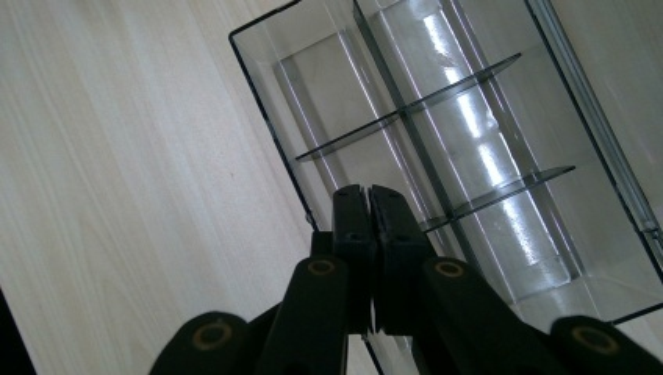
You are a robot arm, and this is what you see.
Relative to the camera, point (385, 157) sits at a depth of 19cm.
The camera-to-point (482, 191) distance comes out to 18cm.
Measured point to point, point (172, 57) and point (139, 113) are 4cm apart.
